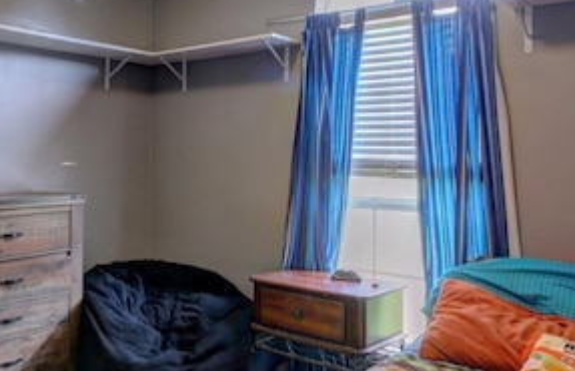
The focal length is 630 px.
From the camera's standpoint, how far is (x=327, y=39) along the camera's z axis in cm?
338

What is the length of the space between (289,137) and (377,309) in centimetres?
112

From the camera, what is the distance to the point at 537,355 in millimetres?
2213

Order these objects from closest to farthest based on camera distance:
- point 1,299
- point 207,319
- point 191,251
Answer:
point 1,299 < point 207,319 < point 191,251

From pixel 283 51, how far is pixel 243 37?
0.29 metres

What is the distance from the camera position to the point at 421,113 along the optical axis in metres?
3.11

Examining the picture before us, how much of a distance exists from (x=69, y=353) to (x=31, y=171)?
1.06m

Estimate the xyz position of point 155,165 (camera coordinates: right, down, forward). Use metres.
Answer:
(-0.92, -0.14, 4.21)

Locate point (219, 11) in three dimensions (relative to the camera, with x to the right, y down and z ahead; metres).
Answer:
(-0.44, -1.09, 3.85)

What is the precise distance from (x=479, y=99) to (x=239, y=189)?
150 cm

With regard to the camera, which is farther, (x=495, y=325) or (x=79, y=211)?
(x=79, y=211)

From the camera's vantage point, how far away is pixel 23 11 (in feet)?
11.0

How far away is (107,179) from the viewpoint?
154 inches

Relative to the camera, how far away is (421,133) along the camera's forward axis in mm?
3102

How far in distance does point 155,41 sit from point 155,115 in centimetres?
51

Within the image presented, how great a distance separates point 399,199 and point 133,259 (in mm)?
1787

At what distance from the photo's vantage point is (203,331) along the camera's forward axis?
326 centimetres

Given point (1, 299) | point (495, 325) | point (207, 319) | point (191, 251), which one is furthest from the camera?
point (191, 251)

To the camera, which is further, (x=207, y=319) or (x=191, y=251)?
(x=191, y=251)

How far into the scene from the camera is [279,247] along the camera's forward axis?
12.1 ft

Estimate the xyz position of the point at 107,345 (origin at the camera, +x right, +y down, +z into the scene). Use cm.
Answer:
(-89, 78, 299)

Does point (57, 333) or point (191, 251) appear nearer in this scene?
point (57, 333)

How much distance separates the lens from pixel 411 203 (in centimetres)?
336
